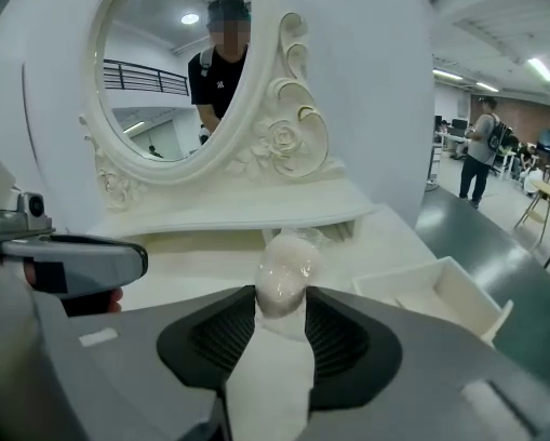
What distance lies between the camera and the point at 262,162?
312 millimetres

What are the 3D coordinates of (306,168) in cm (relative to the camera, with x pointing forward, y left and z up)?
(30.9, -6.2, 10.3)

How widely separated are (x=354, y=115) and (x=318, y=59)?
0.455 feet

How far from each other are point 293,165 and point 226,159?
13.6 cm

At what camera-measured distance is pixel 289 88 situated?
0.748 ft

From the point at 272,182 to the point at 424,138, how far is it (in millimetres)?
408

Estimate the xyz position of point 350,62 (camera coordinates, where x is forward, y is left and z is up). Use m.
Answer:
(0.229, -0.152, 0.323)

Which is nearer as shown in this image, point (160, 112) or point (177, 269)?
point (177, 269)

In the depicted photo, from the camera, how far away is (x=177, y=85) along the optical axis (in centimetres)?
357.3

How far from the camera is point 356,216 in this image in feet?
0.720

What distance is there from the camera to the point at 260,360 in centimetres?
16.4

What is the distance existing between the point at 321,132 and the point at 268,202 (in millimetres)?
162

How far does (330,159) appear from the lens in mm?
296

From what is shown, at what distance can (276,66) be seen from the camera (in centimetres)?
21.1

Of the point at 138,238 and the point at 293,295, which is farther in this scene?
the point at 138,238

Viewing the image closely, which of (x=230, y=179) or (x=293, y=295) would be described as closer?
(x=293, y=295)

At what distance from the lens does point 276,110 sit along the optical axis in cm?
25.7
